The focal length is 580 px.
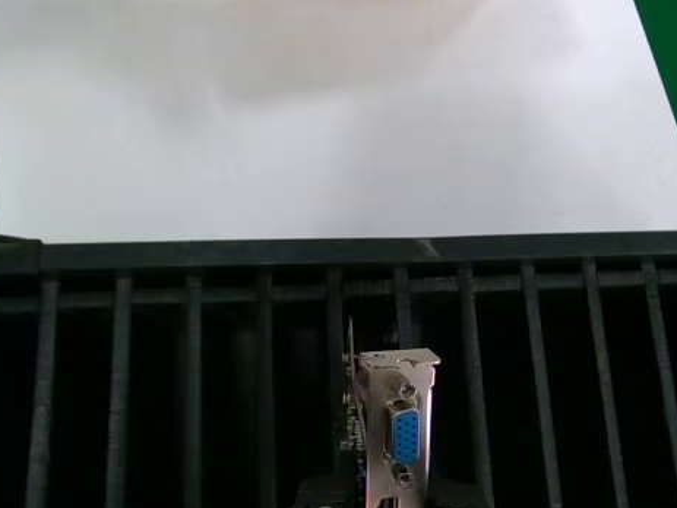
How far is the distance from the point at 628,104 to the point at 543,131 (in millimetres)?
92

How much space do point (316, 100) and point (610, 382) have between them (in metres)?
0.332

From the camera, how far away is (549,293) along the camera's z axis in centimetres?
33.8

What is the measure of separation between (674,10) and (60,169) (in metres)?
0.735

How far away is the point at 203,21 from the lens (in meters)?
0.521

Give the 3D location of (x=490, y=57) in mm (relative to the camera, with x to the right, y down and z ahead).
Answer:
(143, -184, 534)

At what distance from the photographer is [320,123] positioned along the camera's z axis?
0.504m

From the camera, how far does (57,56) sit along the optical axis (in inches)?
19.72

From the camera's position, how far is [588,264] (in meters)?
0.336

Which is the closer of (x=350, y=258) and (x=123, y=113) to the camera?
(x=350, y=258)

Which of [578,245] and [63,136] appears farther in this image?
[63,136]

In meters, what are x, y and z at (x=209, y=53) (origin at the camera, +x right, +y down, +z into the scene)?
(-0.114, -0.178, 0.513)

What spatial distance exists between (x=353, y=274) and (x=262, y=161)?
0.203 m

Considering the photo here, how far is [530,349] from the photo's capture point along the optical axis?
330 mm

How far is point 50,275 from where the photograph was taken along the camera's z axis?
30.2 centimetres

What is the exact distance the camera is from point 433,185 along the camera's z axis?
1.633 ft

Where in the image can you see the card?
(391, 467)
